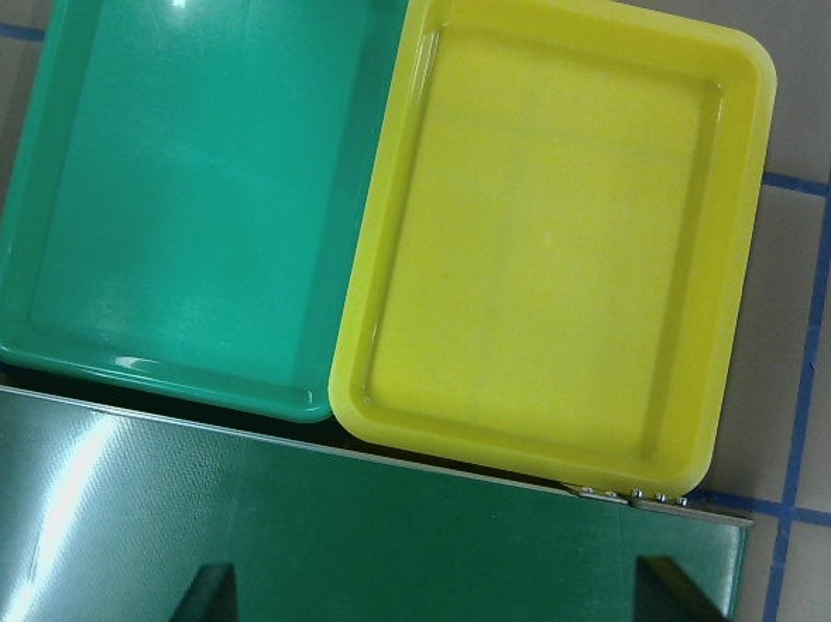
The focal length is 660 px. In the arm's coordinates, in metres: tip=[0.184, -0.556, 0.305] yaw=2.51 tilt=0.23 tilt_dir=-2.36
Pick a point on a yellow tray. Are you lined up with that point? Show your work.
Yellow tray: at (549, 254)
Going straight down, the gripper lands at: (390, 479)
Offset right in the image ≈ 0.119 m
Offset up in the image ≈ 0.150 m
Image right, in the arm's axes = (cos(yaw), sin(yaw)) = (cos(2.51), sin(2.51)) = (-0.807, 0.590)
Image up, in the arm's axes = (-sin(yaw), cos(yaw)) = (-0.590, -0.807)
Move = offset right × image right + offset up × image up = 0.119 × (-0.807, 0.590) + 0.150 × (-0.590, -0.807) = (-0.185, -0.051) m
Goal = tip + move = (0.184, -0.556) + (-0.185, -0.051) = (-0.001, -0.607) m
Length of the move = √((-0.185)² + (-0.051)²) = 0.192 m
Lined up (within 0.02 m)? 0.192 ≥ 0.02, so no
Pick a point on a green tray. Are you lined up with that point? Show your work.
Green tray: at (184, 198)
Going straight down, the gripper lands at: (390, 479)
Offset right in the image ≈ -0.141 m
Offset up in the image ≈ 0.194 m
Image right, in the arm's axes = (cos(yaw), sin(yaw)) = (cos(2.51), sin(2.51)) = (-0.807, 0.590)
Image up, in the arm's axes = (-sin(yaw), cos(yaw)) = (-0.590, -0.807)
Move = offset right × image right + offset up × image up = -0.141 × (-0.807, 0.590) + 0.194 × (-0.590, -0.807) = (-0.001, -0.240) m
Goal = tip + move = (0.184, -0.556) + (-0.001, -0.240) = (0.183, -0.796) m
Length of the move = √((-0.001)² + (-0.240)²) = 0.240 m
Lined up (within 0.02 m)? 0.240 ≥ 0.02, so no
